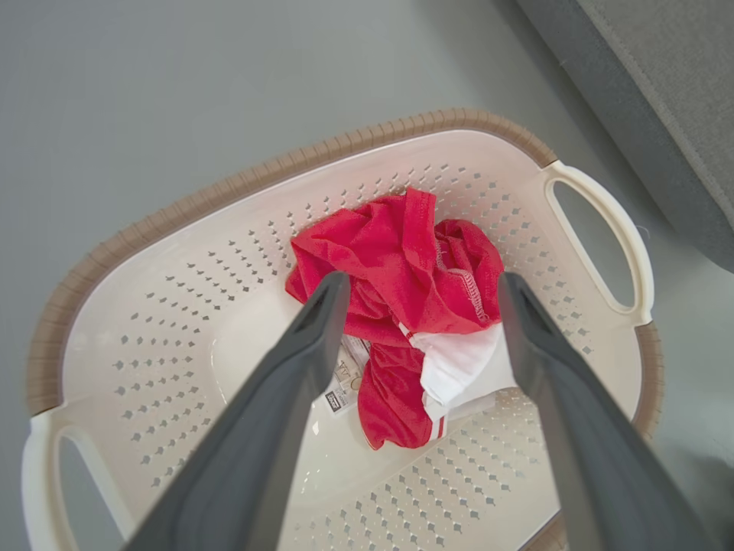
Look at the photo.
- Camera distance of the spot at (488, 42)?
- ~36.9 cm
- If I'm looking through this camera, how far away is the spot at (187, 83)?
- ~30.8 cm
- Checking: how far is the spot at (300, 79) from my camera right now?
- ~31.9 cm
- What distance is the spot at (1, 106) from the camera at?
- ~28.2 cm
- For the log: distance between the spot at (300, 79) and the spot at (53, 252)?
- ~22.3 cm
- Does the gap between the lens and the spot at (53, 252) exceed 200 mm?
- yes
